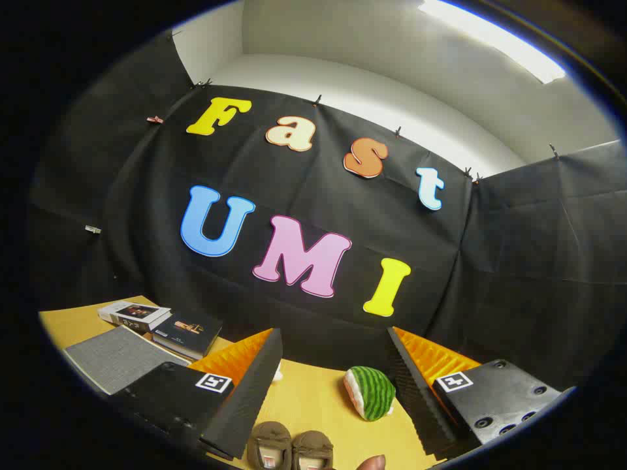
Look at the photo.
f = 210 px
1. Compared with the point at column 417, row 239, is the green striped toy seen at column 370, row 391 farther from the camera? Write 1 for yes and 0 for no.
0
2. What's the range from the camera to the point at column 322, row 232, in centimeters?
92.2 centimeters
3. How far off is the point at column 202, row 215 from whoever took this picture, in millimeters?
872 millimeters
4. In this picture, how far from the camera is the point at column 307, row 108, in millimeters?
1029 millimeters
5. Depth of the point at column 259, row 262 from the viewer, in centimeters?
87.2 centimeters
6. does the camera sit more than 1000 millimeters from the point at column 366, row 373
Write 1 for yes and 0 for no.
0
